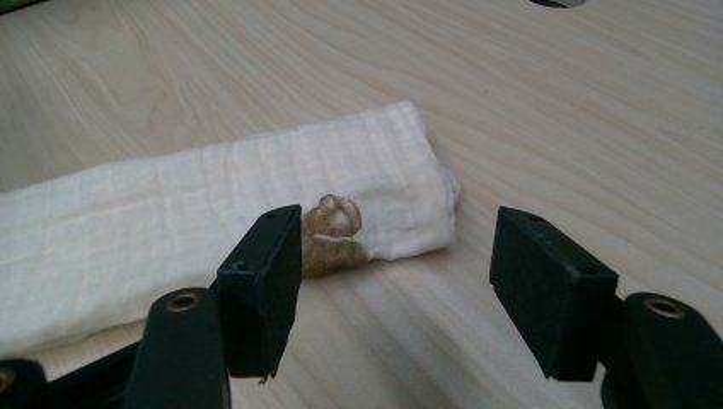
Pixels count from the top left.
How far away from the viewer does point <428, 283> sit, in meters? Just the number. 0.144
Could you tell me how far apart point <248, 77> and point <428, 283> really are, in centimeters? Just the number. 16.1
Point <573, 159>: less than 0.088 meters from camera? no
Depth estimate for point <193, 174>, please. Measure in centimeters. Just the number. 17.9
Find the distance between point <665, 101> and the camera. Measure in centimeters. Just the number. 20.0
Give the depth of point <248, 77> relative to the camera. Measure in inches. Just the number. 8.7
